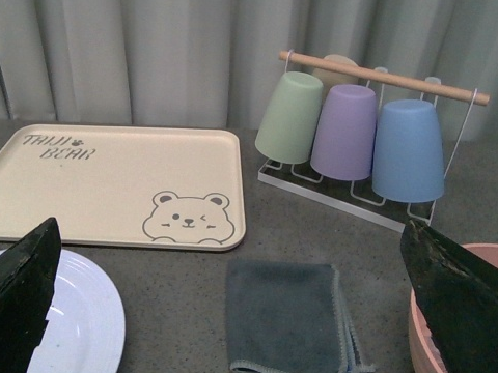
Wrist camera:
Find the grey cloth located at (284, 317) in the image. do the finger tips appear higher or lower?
In the image, the finger tips appear higher than the grey cloth located at (284, 317).
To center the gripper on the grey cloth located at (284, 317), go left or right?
Right, as far as I can tell.
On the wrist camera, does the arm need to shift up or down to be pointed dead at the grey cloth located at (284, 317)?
It's down.
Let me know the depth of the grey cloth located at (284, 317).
The grey cloth located at (284, 317) sits about 40.9 cm away.
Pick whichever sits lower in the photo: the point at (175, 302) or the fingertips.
In the photo, the point at (175, 302) appears lower than the fingertips.
